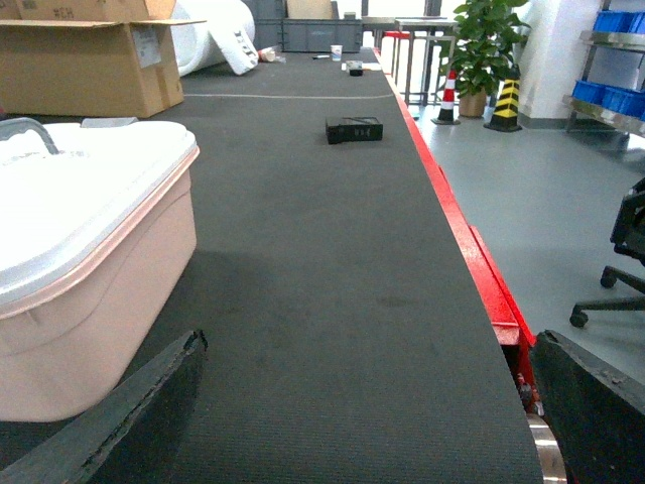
left/right shift for the box @ (101, 303) - Left 18.1 cm.
fingers to the box @ (101, 303) forward along the gripper's axis - 15.9 cm.
